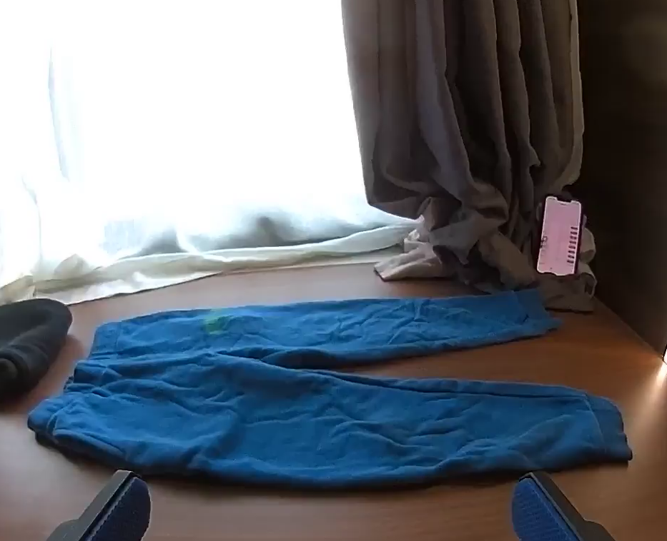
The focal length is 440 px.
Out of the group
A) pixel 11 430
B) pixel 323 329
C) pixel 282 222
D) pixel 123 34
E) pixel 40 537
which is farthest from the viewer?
pixel 282 222

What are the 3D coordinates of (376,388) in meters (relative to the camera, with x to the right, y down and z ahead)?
(0.046, 0.124, 0.452)

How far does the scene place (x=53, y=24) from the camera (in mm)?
614

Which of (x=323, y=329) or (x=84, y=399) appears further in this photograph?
(x=323, y=329)

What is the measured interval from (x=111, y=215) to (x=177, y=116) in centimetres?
25.0

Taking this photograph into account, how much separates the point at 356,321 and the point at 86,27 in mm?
726

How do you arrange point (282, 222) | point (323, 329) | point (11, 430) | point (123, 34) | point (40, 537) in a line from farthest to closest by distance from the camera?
1. point (282, 222)
2. point (123, 34)
3. point (323, 329)
4. point (11, 430)
5. point (40, 537)

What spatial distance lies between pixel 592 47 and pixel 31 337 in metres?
0.97

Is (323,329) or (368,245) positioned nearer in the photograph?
(323,329)

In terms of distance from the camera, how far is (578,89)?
584 millimetres

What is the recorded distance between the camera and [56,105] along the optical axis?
69.2cm

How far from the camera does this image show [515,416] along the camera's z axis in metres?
0.40

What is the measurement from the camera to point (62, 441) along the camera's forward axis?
1.203ft

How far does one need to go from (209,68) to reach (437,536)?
30.57 inches

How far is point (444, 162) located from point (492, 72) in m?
0.16

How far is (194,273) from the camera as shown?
813mm

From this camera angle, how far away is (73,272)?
0.79 metres

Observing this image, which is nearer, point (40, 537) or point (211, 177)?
point (40, 537)

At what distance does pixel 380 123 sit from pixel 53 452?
2.108 feet

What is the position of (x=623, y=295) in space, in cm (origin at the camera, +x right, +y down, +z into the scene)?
(45.6, 2.2, 58.4)

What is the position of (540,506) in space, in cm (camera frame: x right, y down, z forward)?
(5.0, 5.5, 8.6)

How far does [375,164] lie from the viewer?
2.310ft

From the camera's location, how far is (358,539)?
28.5cm
